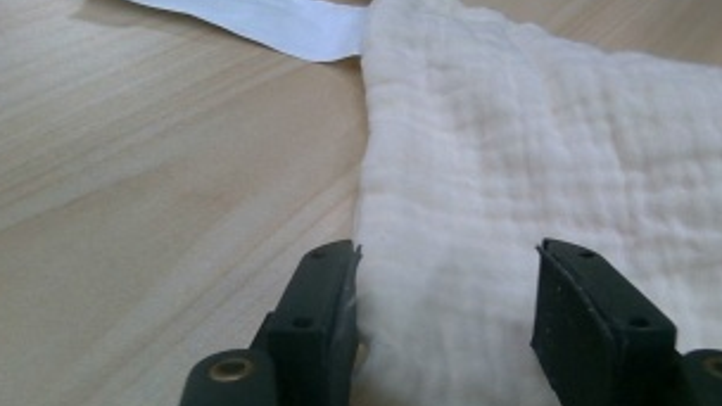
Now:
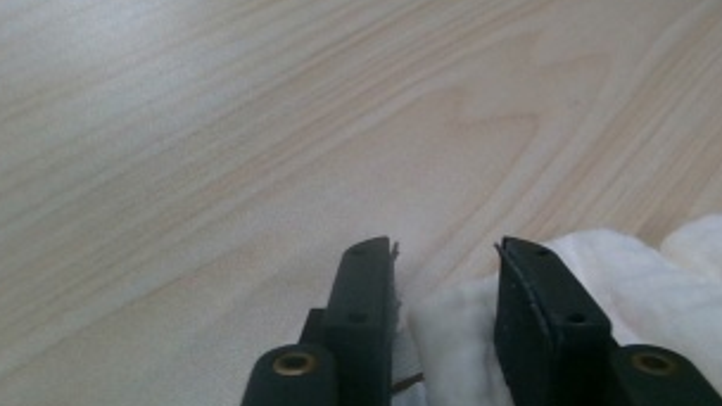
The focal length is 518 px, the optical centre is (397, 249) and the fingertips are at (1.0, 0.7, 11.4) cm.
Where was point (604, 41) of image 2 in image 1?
[513, 8]
